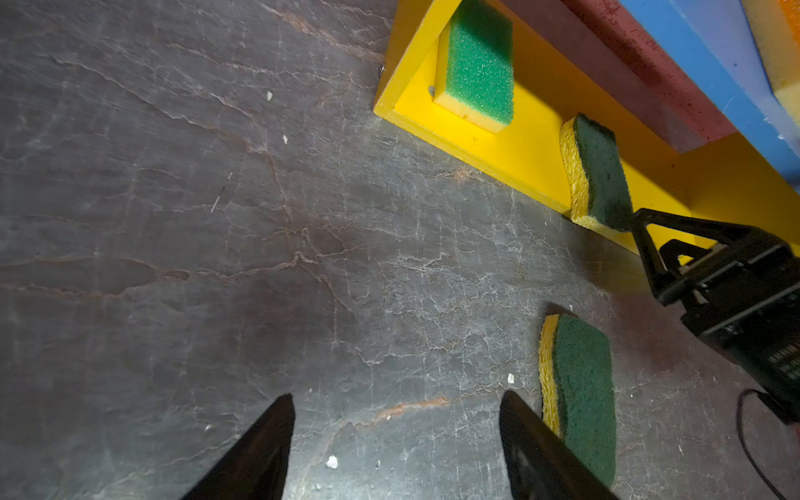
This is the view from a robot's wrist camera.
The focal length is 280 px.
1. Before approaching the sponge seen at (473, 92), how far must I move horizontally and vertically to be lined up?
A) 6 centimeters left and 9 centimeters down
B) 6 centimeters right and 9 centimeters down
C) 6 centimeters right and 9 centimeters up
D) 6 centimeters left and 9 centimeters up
C
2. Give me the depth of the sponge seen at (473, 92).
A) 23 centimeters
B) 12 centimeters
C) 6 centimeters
A
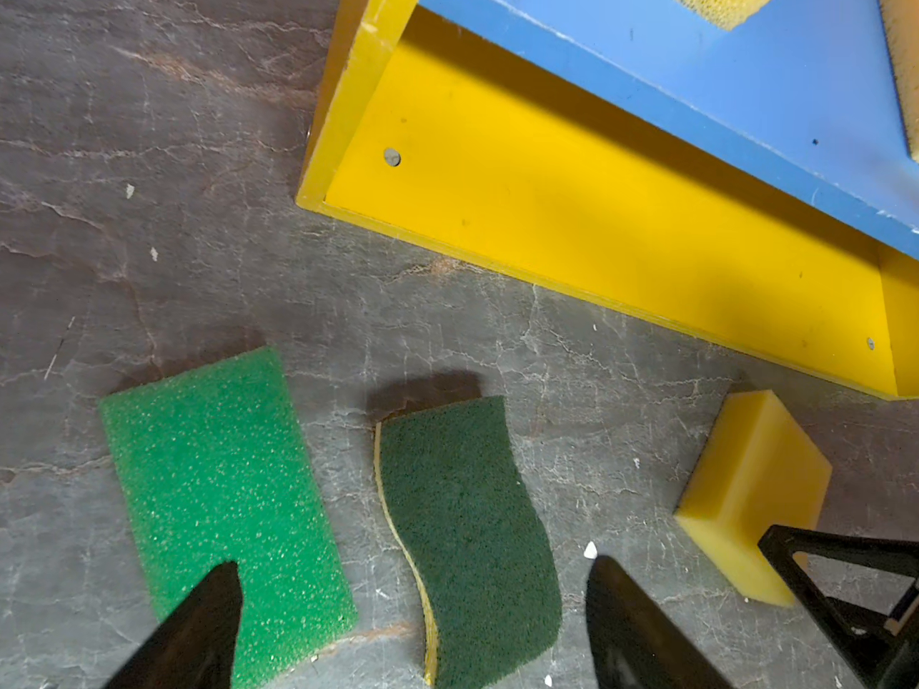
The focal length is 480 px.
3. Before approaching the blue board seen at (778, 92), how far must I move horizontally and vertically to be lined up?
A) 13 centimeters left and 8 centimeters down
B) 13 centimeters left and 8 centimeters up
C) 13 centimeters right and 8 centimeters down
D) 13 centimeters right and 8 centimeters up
D
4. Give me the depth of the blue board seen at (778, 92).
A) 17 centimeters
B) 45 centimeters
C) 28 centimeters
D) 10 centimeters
A
